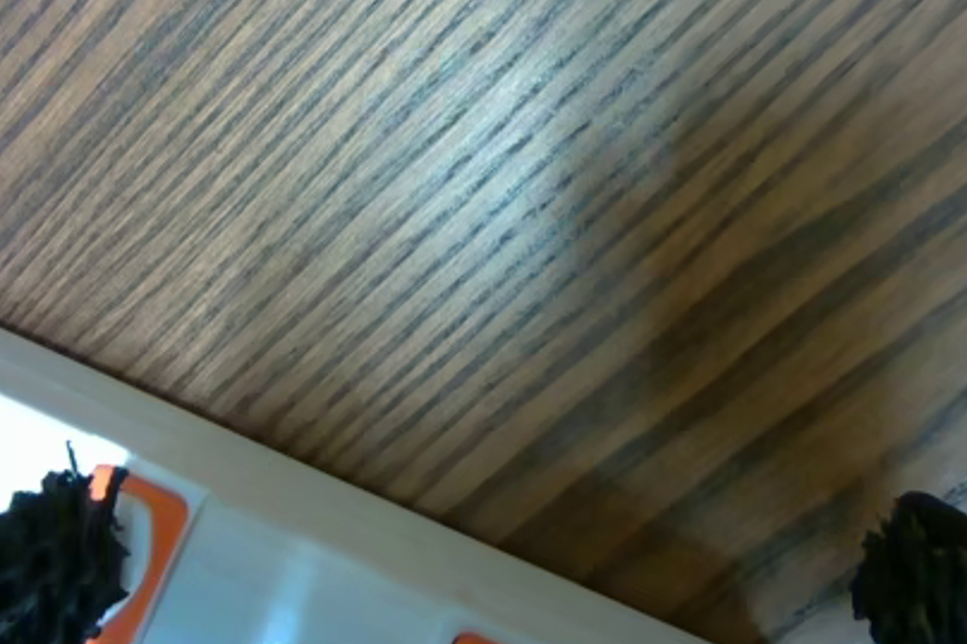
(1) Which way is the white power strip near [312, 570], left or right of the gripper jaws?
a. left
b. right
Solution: a
